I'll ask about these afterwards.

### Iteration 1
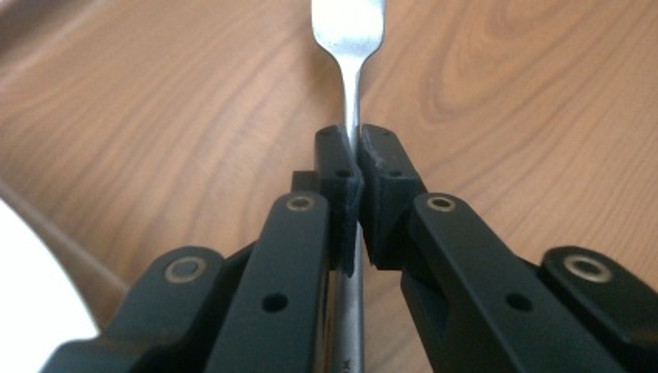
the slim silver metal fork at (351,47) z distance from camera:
4 inches
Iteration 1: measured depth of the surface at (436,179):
5 inches

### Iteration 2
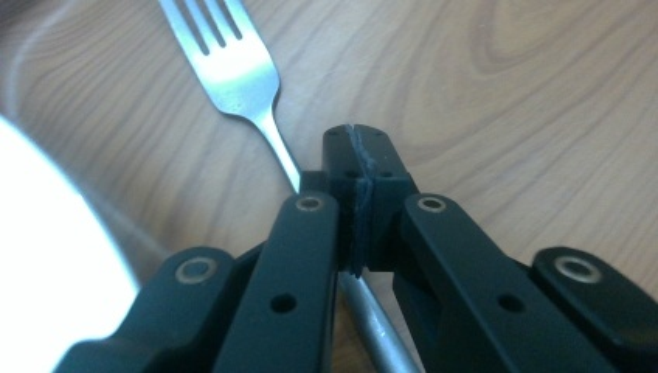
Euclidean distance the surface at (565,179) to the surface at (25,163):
6 inches
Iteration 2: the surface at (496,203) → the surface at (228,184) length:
4 inches

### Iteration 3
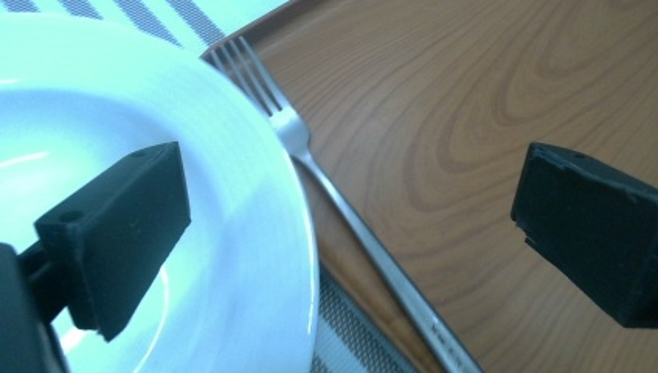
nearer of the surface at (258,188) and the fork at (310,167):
The surface at (258,188)
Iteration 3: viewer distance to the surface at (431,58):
8 inches
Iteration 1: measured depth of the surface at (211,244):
5 inches
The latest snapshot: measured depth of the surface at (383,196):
6 inches
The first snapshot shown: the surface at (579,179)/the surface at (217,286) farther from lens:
The surface at (579,179)
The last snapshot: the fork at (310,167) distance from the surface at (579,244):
4 inches
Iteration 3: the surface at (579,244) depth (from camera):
3 inches
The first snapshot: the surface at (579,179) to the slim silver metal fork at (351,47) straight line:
4 inches
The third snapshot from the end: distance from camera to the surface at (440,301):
3 inches
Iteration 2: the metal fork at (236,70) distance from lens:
4 inches
